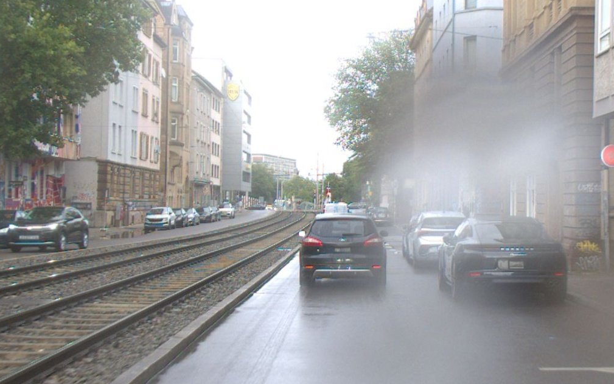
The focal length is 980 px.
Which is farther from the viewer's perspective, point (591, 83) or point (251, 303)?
point (591, 83)

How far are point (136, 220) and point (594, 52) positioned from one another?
187ft

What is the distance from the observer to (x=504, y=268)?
1600cm

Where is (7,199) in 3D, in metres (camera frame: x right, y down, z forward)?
(-16.55, 0.38, 55.76)

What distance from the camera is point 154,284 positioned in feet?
66.9

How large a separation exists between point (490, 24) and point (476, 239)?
131 feet

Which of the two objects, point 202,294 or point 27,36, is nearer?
point 202,294

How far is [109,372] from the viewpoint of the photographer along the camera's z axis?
897 centimetres

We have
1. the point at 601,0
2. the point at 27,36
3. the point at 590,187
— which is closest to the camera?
the point at 601,0

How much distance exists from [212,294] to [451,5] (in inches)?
1709

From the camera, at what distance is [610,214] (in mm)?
25406

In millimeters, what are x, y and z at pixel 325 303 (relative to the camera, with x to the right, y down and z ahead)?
(311, 1734, 16081)

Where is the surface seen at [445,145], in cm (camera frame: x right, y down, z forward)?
(859, -277, 6069)

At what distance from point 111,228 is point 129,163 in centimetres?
1249

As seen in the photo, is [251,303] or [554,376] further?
[251,303]

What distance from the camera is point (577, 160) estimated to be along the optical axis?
84.0 feet

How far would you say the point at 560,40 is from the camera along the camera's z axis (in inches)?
1088

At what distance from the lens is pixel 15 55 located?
145ft

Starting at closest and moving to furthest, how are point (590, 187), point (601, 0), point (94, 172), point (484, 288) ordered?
point (484, 288) → point (601, 0) → point (590, 187) → point (94, 172)

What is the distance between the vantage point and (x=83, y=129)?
70108 mm

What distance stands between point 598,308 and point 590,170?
11.1 metres

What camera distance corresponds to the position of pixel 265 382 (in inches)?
345

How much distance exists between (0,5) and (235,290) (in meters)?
32.2
